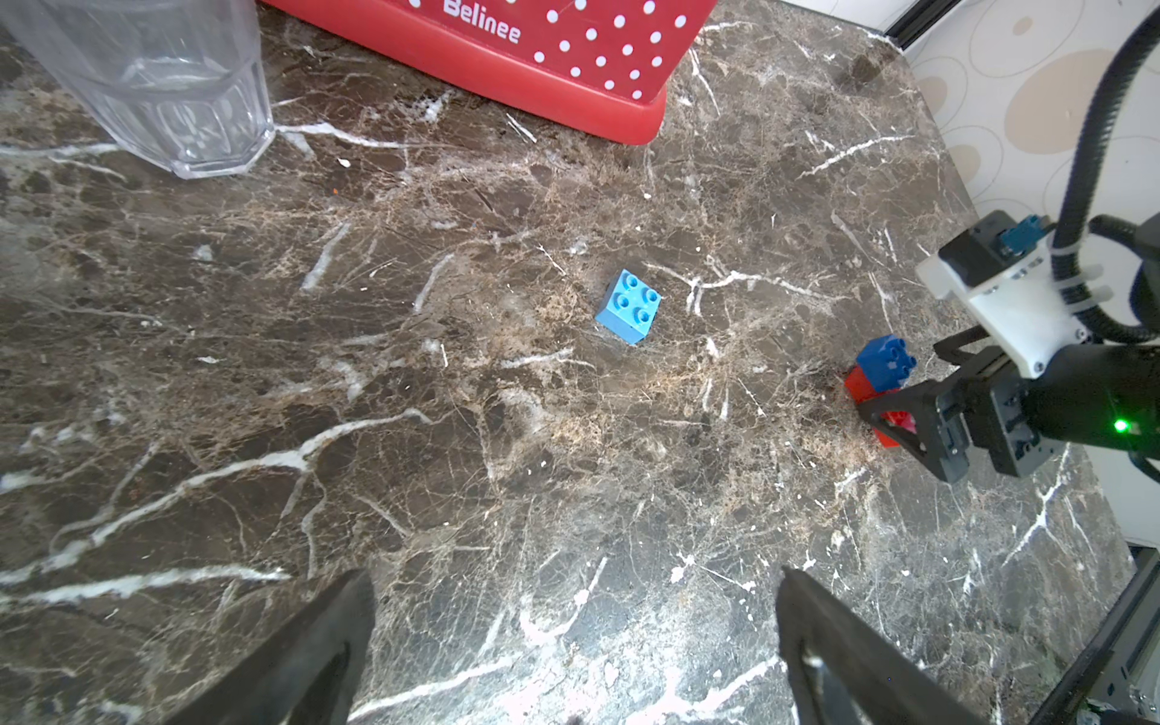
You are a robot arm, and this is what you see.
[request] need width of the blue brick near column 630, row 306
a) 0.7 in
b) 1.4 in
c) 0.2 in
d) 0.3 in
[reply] b) 1.4 in
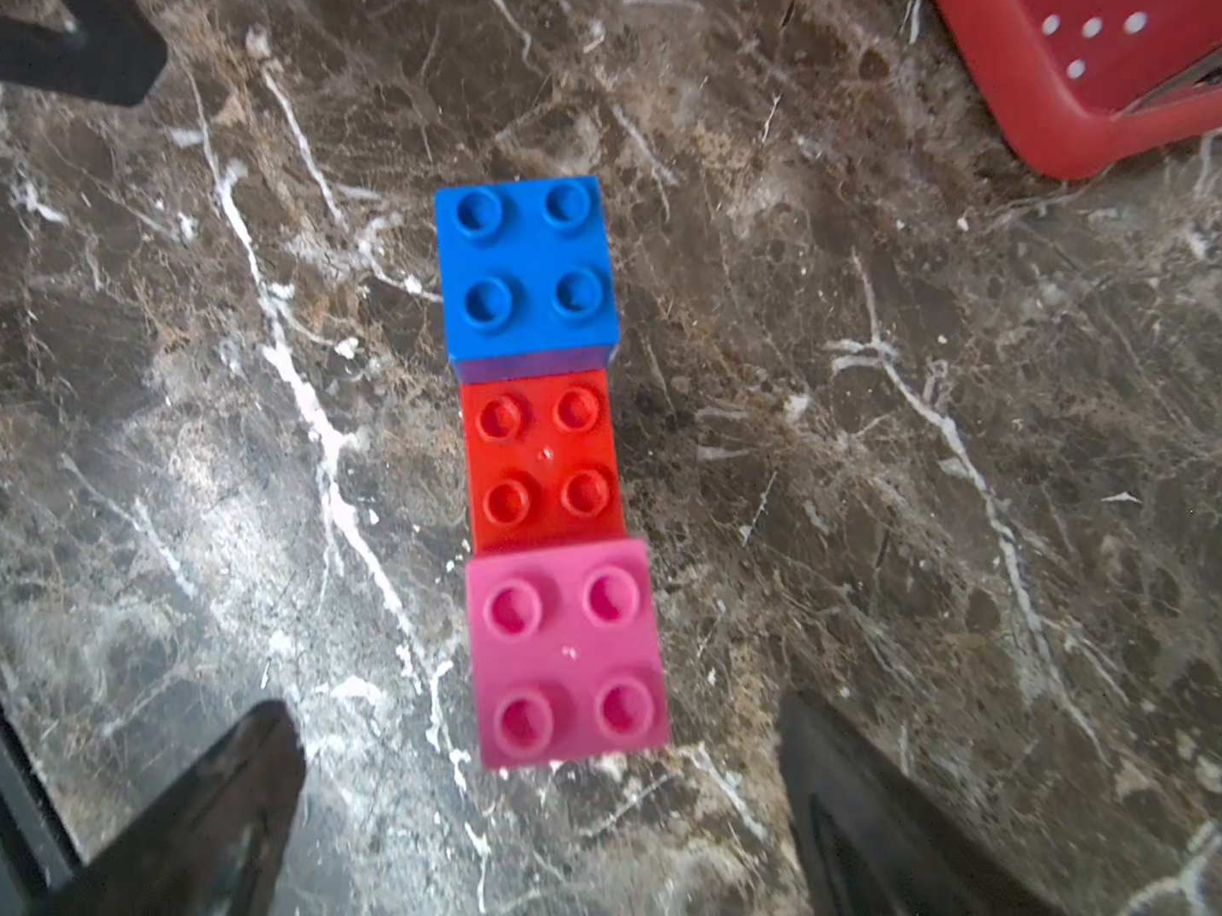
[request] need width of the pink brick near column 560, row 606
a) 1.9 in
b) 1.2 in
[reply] b) 1.2 in
